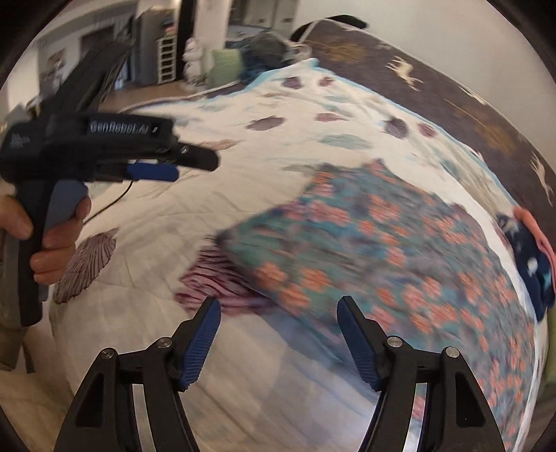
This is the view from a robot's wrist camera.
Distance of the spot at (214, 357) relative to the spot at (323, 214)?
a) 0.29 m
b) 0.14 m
b)
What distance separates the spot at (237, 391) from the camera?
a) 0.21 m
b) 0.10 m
b)
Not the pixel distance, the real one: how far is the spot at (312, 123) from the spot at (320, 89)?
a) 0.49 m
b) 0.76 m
a)
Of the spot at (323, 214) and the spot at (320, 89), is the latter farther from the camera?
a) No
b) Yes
b)
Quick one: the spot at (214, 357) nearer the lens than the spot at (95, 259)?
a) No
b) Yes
b)
